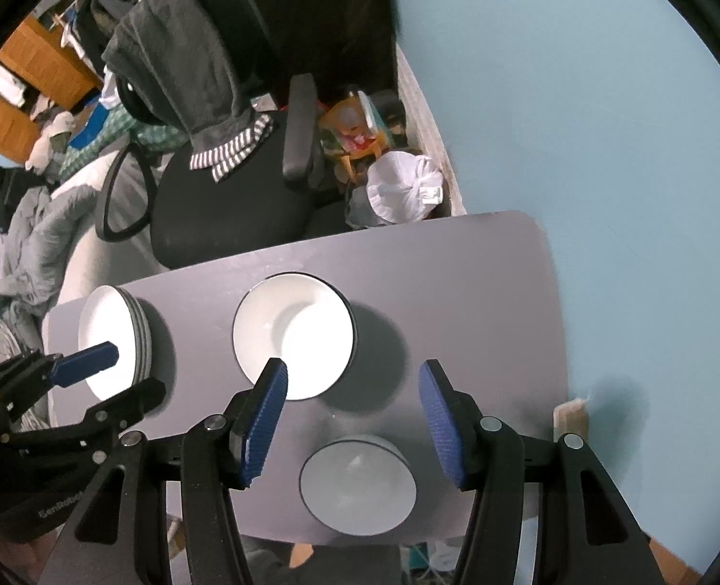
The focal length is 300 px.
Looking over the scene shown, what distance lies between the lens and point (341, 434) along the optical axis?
0.285 m

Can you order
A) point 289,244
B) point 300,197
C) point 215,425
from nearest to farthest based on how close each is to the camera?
point 215,425
point 289,244
point 300,197

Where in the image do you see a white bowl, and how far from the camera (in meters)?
(359, 476), 0.240 meters

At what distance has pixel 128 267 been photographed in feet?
2.814

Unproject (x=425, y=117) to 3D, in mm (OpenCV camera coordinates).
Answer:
(176, -461, 672)

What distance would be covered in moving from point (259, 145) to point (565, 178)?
2.027ft

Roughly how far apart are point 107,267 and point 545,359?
3.923 feet

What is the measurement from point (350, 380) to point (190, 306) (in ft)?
0.717

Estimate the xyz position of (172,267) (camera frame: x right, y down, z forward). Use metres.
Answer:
(-0.458, -0.061, 0.620)

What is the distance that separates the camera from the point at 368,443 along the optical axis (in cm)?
22.7

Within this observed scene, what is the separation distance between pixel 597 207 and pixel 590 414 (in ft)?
0.652

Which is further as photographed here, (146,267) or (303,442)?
(146,267)

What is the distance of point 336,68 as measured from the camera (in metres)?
0.747

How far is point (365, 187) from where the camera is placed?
0.733 metres

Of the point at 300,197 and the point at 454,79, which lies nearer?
the point at 454,79

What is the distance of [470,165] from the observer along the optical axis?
474 millimetres

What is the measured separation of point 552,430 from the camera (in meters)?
0.252

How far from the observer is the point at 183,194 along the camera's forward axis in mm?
611
